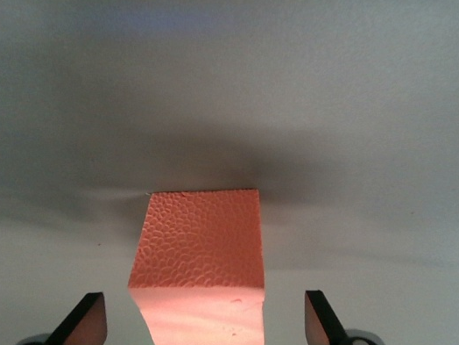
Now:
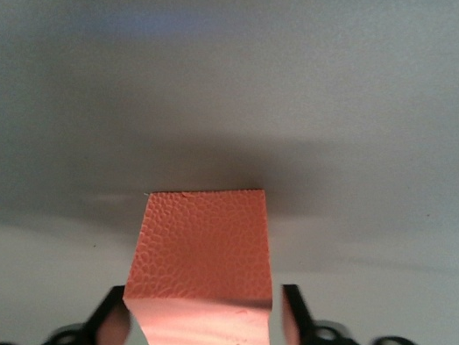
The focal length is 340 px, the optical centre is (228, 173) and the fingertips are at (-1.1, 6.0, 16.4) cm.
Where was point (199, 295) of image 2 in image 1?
[197, 285]
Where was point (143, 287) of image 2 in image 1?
[145, 277]
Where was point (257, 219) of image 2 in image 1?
[251, 215]
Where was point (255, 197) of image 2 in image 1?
[249, 196]
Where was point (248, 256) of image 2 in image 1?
[242, 249]
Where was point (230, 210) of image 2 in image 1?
[226, 208]
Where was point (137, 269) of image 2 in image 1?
[140, 261]
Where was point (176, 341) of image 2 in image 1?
[176, 331]
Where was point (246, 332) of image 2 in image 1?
[241, 320]
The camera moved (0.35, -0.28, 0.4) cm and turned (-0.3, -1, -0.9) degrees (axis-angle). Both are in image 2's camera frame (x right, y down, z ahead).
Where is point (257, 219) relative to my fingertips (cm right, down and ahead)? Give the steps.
In image 1: (251, 215)
Lens distortion: small
Without the rotation = (251, 215) rotated by (0.3, 1, 0.9) degrees = (256, 214)
Shift in y = 214 - 219 = -5 px, too small to triangulate
Estimated depth ≈ 16.7 cm
Right of the camera = (x - centre x) * depth / focal length = (257 - 228) * 16.7 / 340 = 1.4 cm
Down from the camera = (y - centre y) * depth / focal length = (219 - 173) * 16.7 / 340 = 2.3 cm
Offset = (right, down, depth) - fingertips = (1.4, 2.3, 16.7) - (-1.1, 6.0, 16.4) = (2.5, -3.7, 0.3) cm
Would closing now pinch that exact spot? no
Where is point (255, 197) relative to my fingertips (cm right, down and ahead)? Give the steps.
In image 1: (249, 196)
Lens distortion: small
Without the rotation = (249, 196) rotated by (0.3, 1, 0.9) degrees = (255, 195)
Shift in y = 195 - 197 = -2 px, too small to triangulate
Estimated depth ≈ 17.7 cm
Right of the camera = (x - centre x) * depth / focal length = (255 - 228) * 17.7 / 340 = 1.4 cm
Down from the camera = (y - centre y) * depth / focal length = (197 - 173) * 17.7 / 340 = 1.2 cm
Offset = (right, down, depth) - fingertips = (1.4, 1.2, 17.7) - (-1.1, 6.0, 16.4) = (2.5, -4.8, 1.3) cm
Would closing now pinch that exact spot? no
